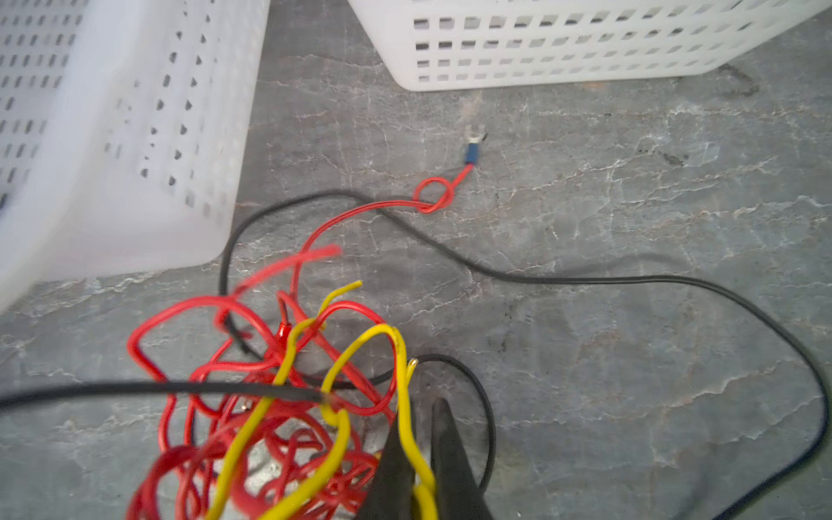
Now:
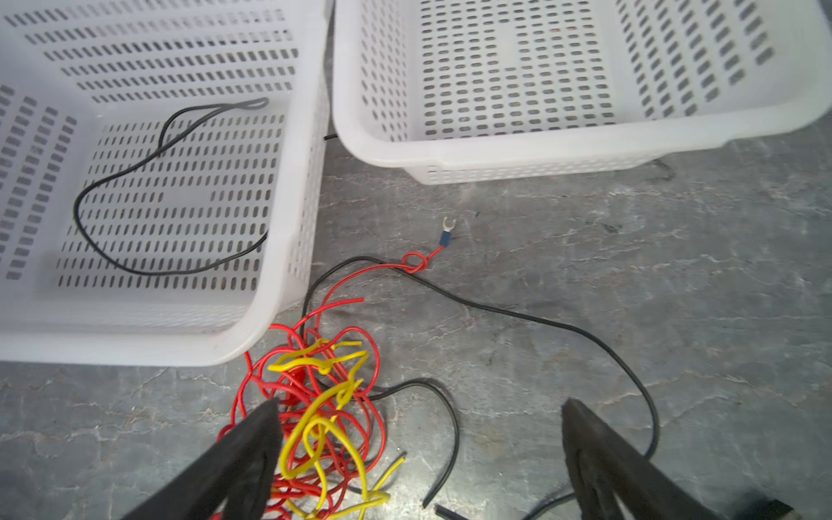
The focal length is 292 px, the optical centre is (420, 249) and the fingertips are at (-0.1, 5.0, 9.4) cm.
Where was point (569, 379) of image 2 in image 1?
[618, 371]
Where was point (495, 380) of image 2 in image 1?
[511, 374]
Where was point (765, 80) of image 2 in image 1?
out of view
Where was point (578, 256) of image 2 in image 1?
[629, 197]
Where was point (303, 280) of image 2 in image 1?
[216, 220]
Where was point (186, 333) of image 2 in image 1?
out of view
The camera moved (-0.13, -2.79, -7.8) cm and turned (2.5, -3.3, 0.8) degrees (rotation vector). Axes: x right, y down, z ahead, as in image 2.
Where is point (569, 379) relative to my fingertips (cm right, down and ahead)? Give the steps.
In image 1: (618, 371)
Lens distortion: small
Corrected for the turn = (618, 371) rotated by (-2.5, 3.3, -0.8) degrees = (650, 389)
Shift in x = 650 - 569 = 81 px
Pixels from centre = 650 - 420 = 230 px
Depth = (focal length * move right - pixels from centre * move ahead) / shift = (292 * (-0.13) - 230 * (-7.8)) / 81 = (-37.96 - (-1794)) / 81 = 1756.04 / 81 = 21.7 cm
Right of the camera: about 11.1 cm
Down from the camera: about 9.0 cm
Offset = (right, down, depth) - fingertips = (11.1, 9.0, 21.7) - (-0.1, 5.0, 9.4) = (11.2, 4.0, 12.3) cm
Would the fingertips close on that exact spot? no
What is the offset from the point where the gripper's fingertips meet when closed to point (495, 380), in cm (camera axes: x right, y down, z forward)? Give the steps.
In image 1: (511, 374)
Lens distortion: small
Corrected for the turn = (511, 374) rotated by (-2.5, 3.3, -0.8) degrees = (534, 391)
Shift in x = 534 - 495 = 39 px
Pixels from centre = 534 - 420 = 114 px
Depth = (focal length * move right - pixels from centre * move ahead) / shift = (292 * (-0.13) - 114 * (-7.8)) / 39 = (-37.96 - (-889.2)) / 39 = 851.24 / 39 = 21.8 cm
Right of the camera: about 5.6 cm
Down from the camera: about 9.1 cm
Offset = (right, down, depth) - fingertips = (5.6, 9.1, 21.8) - (-0.1, 5.0, 9.4) = (5.7, 4.1, 12.4) cm
Would the fingertips close on that exact spot? no
